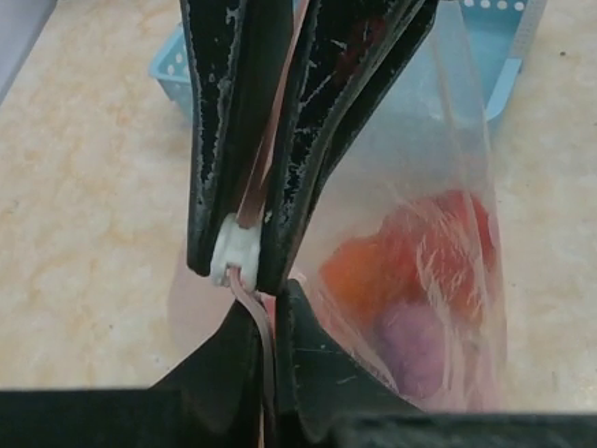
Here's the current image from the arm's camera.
In this image, which is closer: pixel <492, 15> or pixel <294, 134>? -> Pixel <294, 134> is in front.
Pixel <68, 36> is how far from pixel <294, 134>? -> Looks like 28.3 inches.
Distance from camera to pixel <134, 250>: does it exceed 10 inches? True or false? -> True
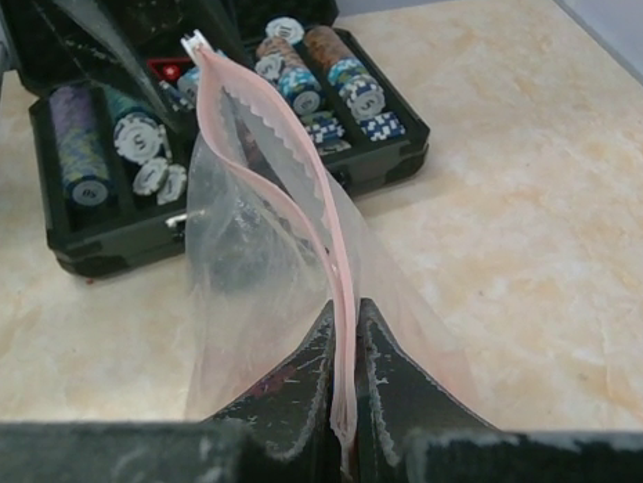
In this image, which is closer: pixel <524, 395> or pixel <528, 112>? -> Pixel <524, 395> is in front.
Pixel <408, 152> is how far from pixel <627, 382>? -> Looks like 10.3 inches.
Distance from camera to pixel <627, 382>: does it exceed 9.7 inches? True or false? -> True
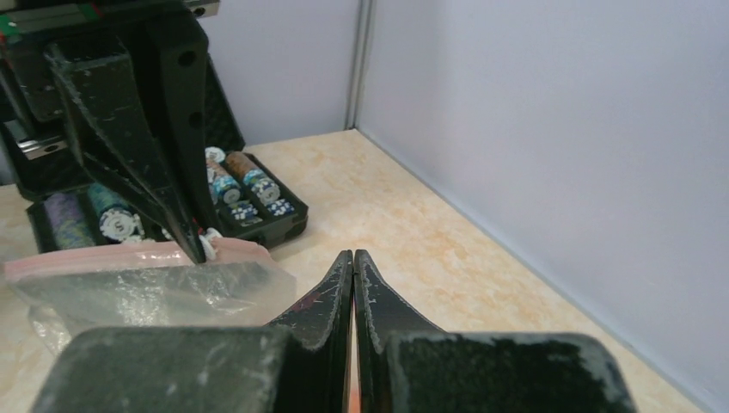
Pixel <652, 181> is how far from pixel <451, 313>? -> Looks like 12.5 inches.
Distance from camera to pixel <669, 267>: does it exceed 40 inches? True or false? -> False
